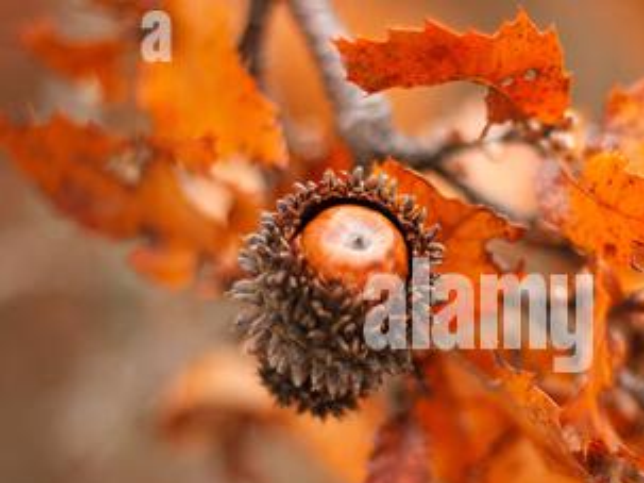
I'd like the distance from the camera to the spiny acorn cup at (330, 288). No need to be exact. 11 inches.
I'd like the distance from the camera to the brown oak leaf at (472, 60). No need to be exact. 12 inches.
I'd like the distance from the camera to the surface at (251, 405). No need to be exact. 17 inches.
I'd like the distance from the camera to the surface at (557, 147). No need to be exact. 12 inches.
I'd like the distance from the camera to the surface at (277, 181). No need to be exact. 13 inches.
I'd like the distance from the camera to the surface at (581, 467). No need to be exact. 12 inches.
